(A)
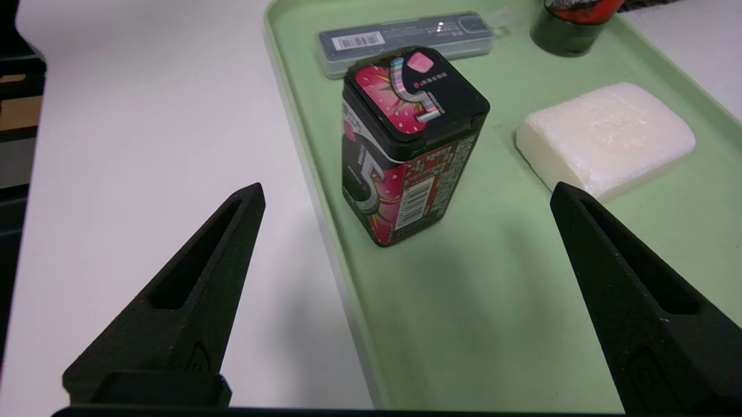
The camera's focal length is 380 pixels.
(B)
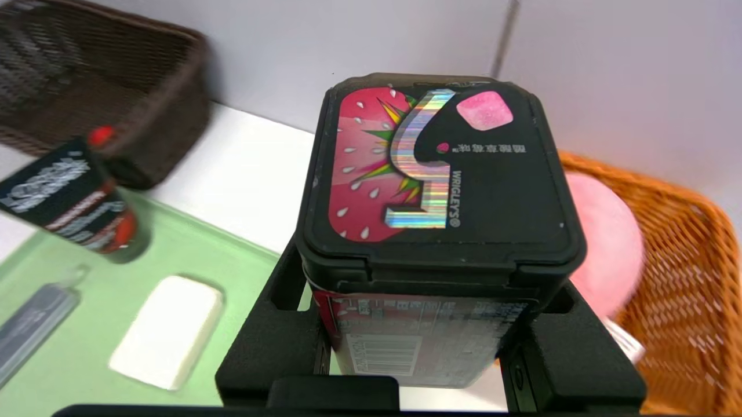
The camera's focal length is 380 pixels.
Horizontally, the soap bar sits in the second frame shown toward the left.
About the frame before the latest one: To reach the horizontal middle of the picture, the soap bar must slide left.
